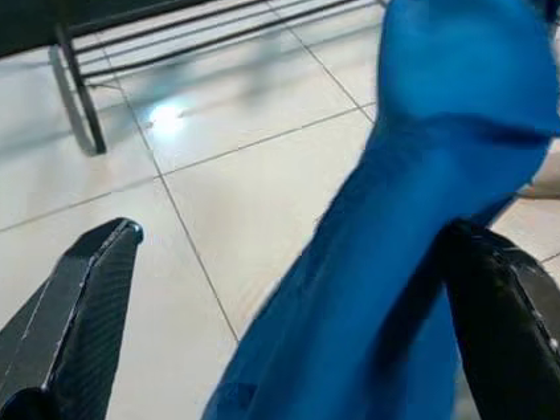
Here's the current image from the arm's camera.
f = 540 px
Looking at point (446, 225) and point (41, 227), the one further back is point (41, 227).
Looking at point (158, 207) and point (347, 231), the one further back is point (158, 207).
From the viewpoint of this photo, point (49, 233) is 103.9 cm away.
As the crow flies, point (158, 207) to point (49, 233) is 21.9 cm.
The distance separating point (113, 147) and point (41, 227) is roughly 24.2 cm.
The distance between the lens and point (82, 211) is 107.8 cm.
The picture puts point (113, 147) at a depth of 118.1 cm.
